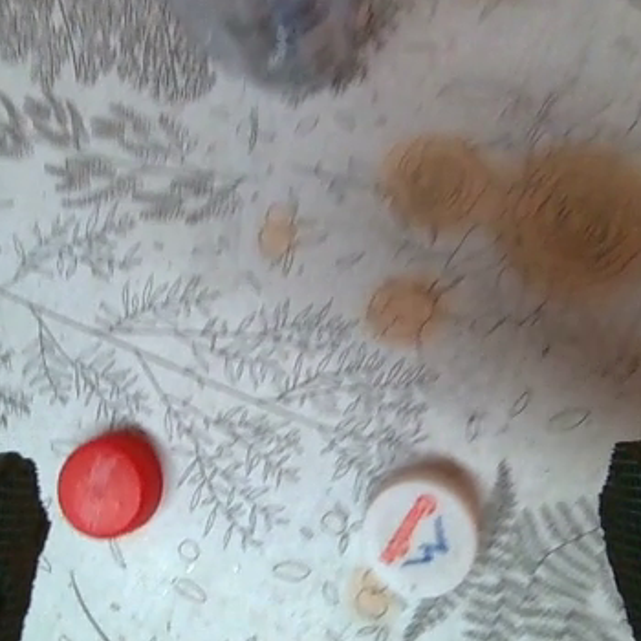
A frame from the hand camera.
<question>As the camera sees it, on which side, right or left, is the white cap @ (423, 517) free to be touched without a sideways swipe also catching the red cap @ (110, 480)?</question>
<answer>right</answer>
<question>Hauling the red cap @ (110, 480) over to the white cap @ (423, 517), which side of the red cap @ (110, 480) is the trailing side, left or right?</question>
<answer>left</answer>
